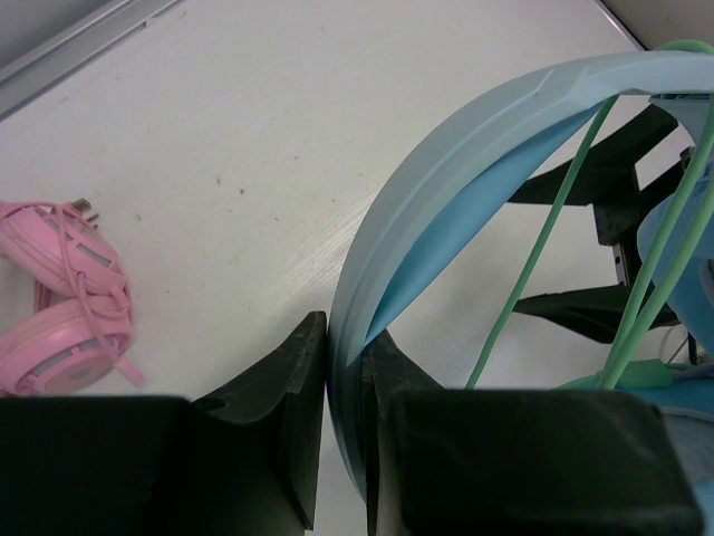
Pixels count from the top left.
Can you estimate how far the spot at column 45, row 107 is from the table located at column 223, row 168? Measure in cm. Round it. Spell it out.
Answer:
nineteen centimetres
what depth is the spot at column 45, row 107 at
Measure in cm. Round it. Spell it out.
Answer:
forty-four centimetres
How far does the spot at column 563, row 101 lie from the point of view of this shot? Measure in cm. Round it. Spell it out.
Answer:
ten centimetres
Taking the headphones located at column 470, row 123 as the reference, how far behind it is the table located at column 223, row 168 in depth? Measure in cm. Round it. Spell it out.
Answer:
thirty-six centimetres
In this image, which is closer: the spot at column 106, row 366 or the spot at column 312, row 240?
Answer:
the spot at column 106, row 366
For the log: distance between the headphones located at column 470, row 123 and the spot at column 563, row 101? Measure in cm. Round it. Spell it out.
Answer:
two centimetres
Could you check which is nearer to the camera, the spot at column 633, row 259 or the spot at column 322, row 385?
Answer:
the spot at column 322, row 385
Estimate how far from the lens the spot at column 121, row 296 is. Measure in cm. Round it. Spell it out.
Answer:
thirty-seven centimetres
